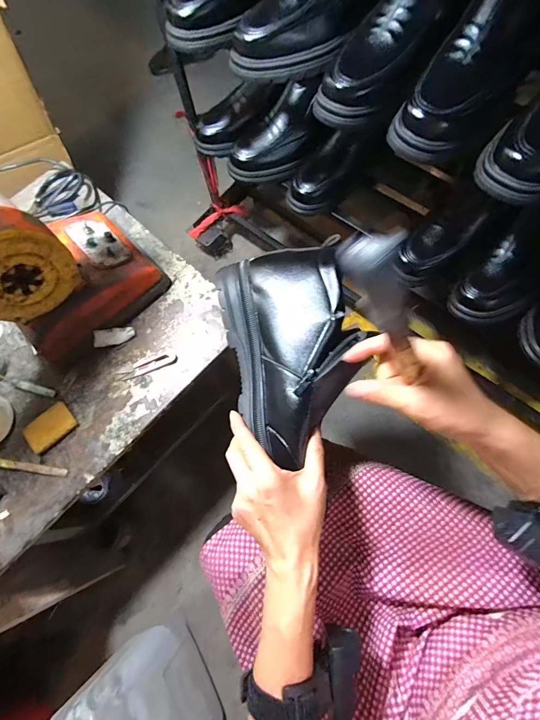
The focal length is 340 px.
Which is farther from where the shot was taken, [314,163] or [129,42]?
[129,42]

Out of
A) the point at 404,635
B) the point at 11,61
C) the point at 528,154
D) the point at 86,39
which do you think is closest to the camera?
the point at 528,154

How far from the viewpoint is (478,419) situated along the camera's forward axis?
263 mm

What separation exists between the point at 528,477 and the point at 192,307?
50.5cm

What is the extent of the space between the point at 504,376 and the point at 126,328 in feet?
3.095

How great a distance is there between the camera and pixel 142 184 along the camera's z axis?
123.1 centimetres

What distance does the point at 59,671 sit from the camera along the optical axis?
30.52 inches

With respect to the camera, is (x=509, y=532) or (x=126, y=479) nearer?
(x=509, y=532)

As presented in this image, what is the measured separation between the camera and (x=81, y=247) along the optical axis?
54.0 centimetres

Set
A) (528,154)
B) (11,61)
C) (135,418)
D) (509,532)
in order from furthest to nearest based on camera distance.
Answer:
1. (11,61)
2. (135,418)
3. (528,154)
4. (509,532)

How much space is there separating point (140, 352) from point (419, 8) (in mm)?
584

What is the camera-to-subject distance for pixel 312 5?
41.7 centimetres

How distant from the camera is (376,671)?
14.08 inches

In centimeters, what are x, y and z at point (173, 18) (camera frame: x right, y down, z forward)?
(-13.3, -47.3, 47.3)

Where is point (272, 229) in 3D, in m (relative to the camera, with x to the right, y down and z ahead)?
(0.008, -0.435, 1.138)

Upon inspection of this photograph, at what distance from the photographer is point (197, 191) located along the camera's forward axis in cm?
119.8

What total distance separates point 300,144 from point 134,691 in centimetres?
97.4

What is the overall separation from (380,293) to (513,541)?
9.31 inches

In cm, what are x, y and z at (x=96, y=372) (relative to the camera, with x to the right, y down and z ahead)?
(-29.0, 2.0, 56.9)

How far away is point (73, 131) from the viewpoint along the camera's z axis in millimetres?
1864

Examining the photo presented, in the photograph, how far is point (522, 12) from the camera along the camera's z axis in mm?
375

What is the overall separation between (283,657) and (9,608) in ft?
1.549
